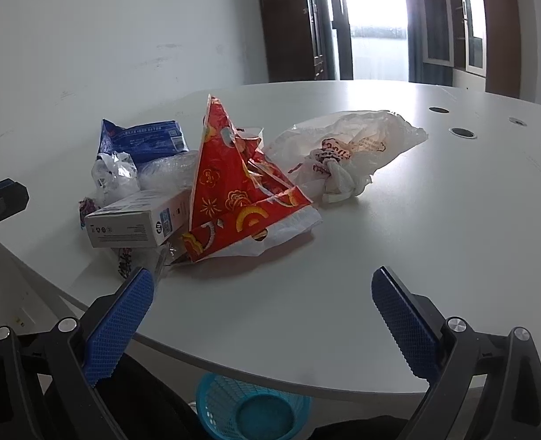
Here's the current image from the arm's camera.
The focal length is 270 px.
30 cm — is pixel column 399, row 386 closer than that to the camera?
Yes
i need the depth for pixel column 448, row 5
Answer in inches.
63.8
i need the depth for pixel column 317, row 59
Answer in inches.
86.5
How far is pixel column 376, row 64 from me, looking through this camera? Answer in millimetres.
2786
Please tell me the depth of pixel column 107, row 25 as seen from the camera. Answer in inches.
26.7
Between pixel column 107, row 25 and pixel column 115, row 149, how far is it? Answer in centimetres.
81.1
